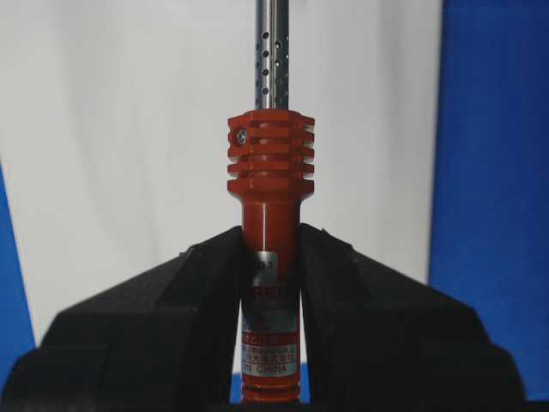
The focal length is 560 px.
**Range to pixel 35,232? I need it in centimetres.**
29.3 cm

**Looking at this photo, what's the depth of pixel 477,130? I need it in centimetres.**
32.4 cm

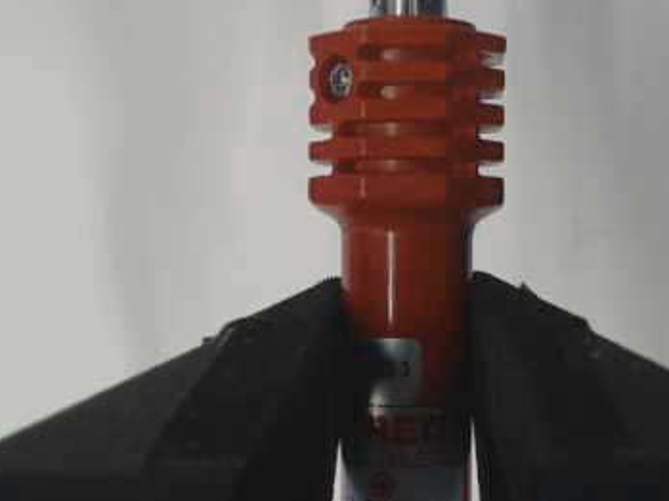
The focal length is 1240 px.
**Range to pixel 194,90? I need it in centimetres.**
22.8 cm

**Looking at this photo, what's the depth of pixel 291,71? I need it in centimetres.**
22.8 cm

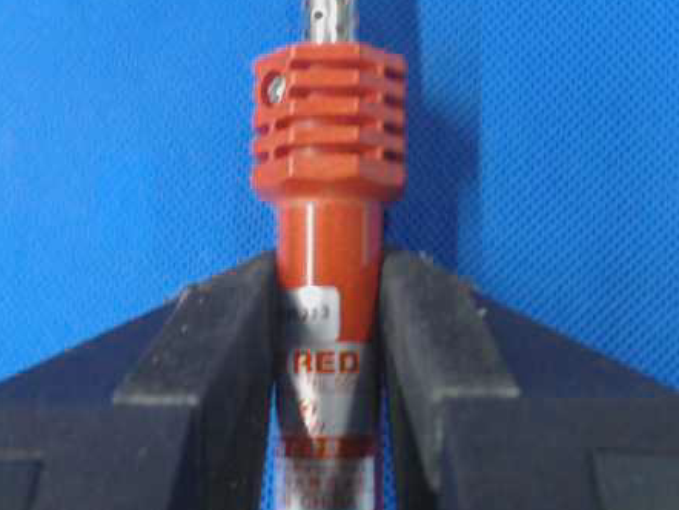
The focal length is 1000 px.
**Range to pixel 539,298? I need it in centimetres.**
15.2 cm

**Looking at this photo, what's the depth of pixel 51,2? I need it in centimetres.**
17.2 cm

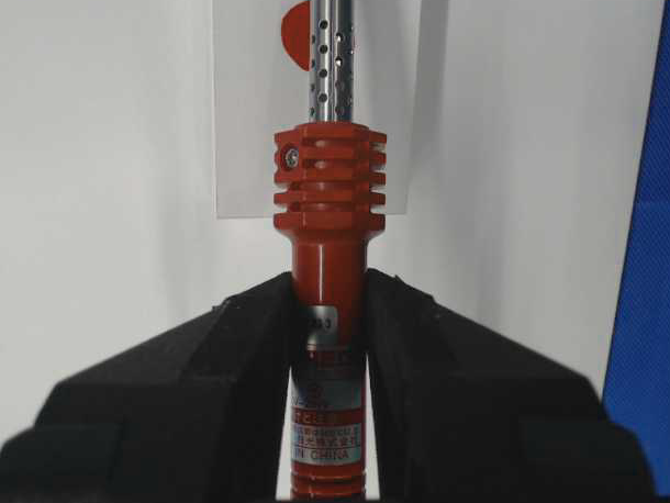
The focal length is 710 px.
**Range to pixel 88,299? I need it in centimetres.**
23.2 cm

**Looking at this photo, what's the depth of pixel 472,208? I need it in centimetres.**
24.3 cm

